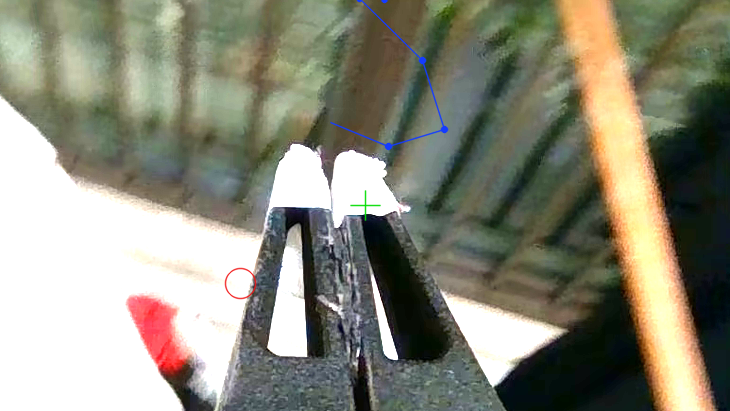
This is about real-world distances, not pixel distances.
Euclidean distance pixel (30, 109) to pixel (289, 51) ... 59.4 cm
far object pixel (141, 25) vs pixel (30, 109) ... pixel (30, 109)
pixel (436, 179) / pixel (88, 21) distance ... 64.1 cm
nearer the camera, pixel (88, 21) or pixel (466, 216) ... pixel (88, 21)
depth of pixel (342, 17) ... 86.3 cm
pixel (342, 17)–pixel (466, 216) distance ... 43.6 cm
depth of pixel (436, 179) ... 106.5 cm
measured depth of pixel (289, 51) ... 92.7 cm
